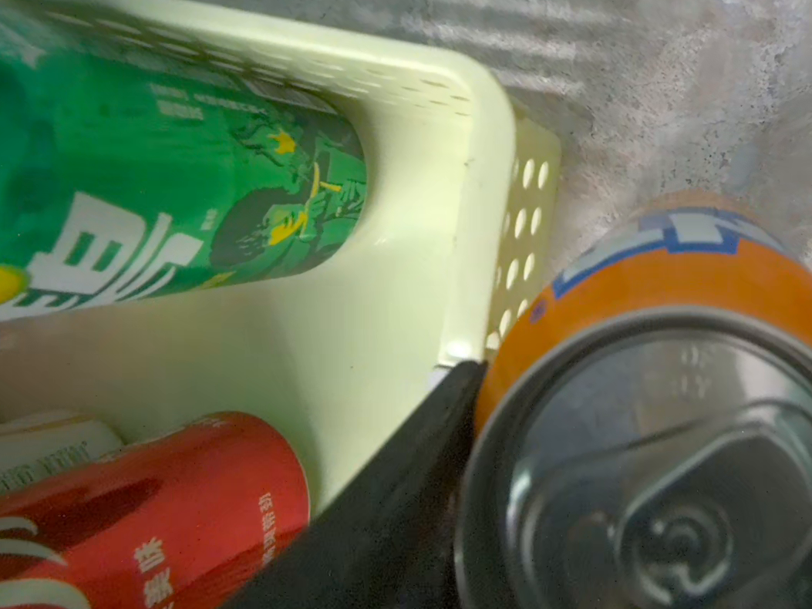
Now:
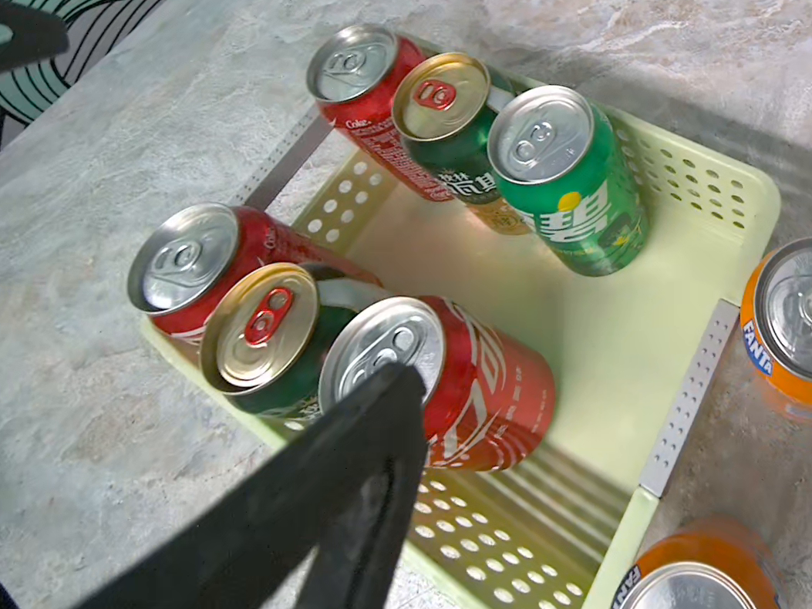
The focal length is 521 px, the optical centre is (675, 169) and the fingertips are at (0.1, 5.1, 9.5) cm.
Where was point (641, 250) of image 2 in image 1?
[362, 208]
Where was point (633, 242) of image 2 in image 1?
[327, 212]
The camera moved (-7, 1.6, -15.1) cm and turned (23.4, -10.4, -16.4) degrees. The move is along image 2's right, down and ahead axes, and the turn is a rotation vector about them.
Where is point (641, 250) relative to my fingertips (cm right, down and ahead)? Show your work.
Match in image 1: (362, 208)
Lens distortion: small
Corrected for the turn = (362, 208) rotated by (-23.4, 10.4, 16.4) degrees = (431, 343)
Disparity in x = 431 - 641 = -210 px
Pixels from centre = 431 - 675 = -244 px
Depth = (focal length · move right - pixels from centre · move ahead) / disparity = (521 · (-7) - (-244) · (-15.1)) / (-210) = (-3647 - 3684.4) / (-210) = -7331.4 / (-210) = 34.9 cm
Right of the camera ≈ -2.3 cm
Down from the camera ≈ 5.1 cm
From the fingertips = (right, down, depth) - fingertips = (-2.3, 5.1, 34.9) - (0.1, 5.1, 9.5) = (-2.4, 0.0, 25.4) cm
Between the fingers? no
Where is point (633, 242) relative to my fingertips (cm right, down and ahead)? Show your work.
Match in image 1: (327, 212)
Lens distortion: small
Corrected for the turn = (327, 212) rotated by (-23.4, 10.4, 16.4) degrees = (401, 336)
Disparity in x = 401 - 633 = -232 px
Pixels from centre = 401 - 675 = -274 px
Depth = (focal length · move right - pixels from centre · move ahead) / disparity = (521 · (-7) - (-274) · (-15.1)) / (-232) = (-3647 - 4137.4) / (-232) = -7784.4 / (-232) = 33.6 cm
Right of the camera ≈ -2.7 cm
Down from the camera ≈ 4.4 cm
From the fingertips = (right, down, depth) - fingertips = (-2.7, 4.4, 33.6) - (0.1, 5.1, 9.5) = (-2.8, -0.7, 24.1) cm
Between the fingers? no
